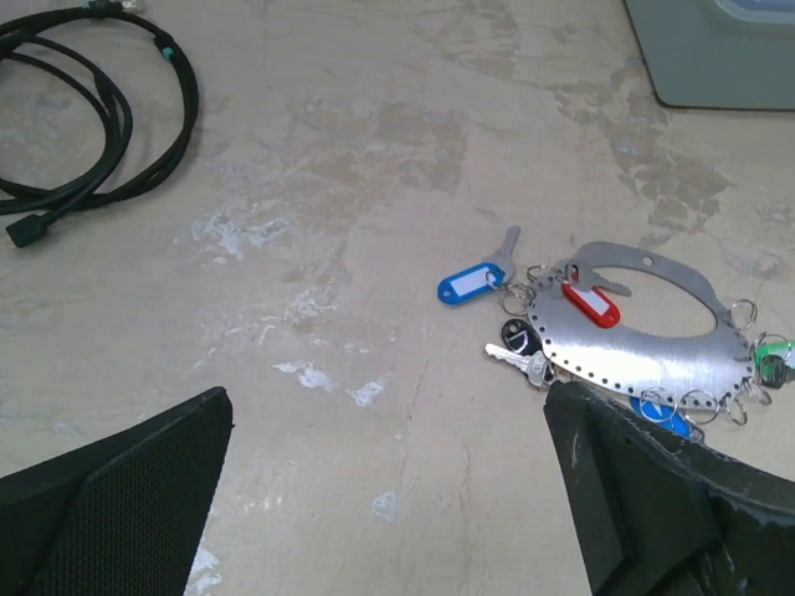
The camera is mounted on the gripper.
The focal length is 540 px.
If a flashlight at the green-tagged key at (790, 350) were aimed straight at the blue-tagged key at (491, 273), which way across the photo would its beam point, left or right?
left
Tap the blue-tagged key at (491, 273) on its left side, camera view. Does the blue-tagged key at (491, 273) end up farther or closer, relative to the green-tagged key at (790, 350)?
closer
